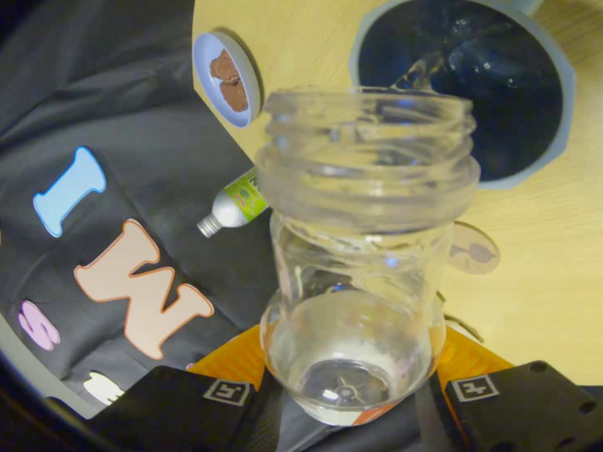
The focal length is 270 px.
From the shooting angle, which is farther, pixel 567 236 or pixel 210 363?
pixel 567 236

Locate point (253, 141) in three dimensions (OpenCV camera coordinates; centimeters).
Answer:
(-10.1, -19.0, 51.3)

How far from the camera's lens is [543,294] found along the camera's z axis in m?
0.223

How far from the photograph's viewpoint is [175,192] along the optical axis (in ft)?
2.159

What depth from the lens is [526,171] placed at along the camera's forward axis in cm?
6.8

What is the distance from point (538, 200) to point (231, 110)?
1.544 feet

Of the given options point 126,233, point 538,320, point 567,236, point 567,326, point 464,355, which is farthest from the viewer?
point 126,233

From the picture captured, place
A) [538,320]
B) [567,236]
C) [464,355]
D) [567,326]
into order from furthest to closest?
[538,320] > [567,326] > [567,236] > [464,355]

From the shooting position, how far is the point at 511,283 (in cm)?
25.9

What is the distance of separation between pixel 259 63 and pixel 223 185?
0.435 m

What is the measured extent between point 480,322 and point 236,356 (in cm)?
45.4

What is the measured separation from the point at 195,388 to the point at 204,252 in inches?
25.19

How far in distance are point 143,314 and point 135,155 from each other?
491 millimetres

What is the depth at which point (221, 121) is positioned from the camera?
560mm

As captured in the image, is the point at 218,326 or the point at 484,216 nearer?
the point at 484,216

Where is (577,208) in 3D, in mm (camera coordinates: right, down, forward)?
(217, -13, 131)

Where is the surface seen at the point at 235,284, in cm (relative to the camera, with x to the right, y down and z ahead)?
(-18.0, 17.9, 69.2)

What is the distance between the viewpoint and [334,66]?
22.1 cm

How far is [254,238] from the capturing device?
2.322 ft

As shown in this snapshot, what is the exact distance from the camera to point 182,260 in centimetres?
65.9

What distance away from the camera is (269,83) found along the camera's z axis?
1.046 ft

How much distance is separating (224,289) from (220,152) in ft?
1.362

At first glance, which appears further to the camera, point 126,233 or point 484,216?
point 126,233
